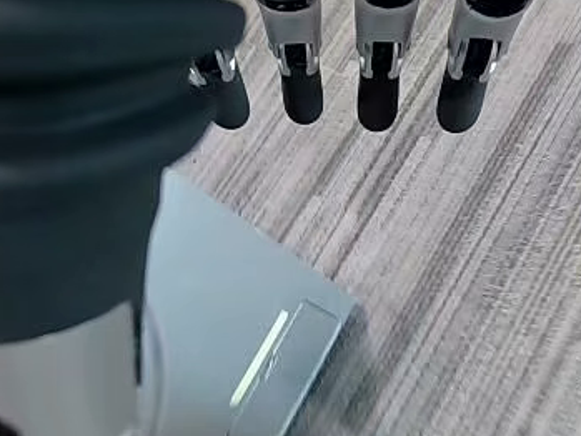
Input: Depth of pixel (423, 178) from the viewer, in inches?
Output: About 25.2 inches
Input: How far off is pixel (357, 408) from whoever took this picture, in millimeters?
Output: About 561 millimeters
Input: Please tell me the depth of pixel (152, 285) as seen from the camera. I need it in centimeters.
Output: About 37.0 centimeters
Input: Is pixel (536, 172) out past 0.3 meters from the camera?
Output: Yes
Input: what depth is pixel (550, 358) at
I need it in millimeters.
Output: About 489 millimeters
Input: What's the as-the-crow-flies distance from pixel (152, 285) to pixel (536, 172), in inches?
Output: About 17.1 inches
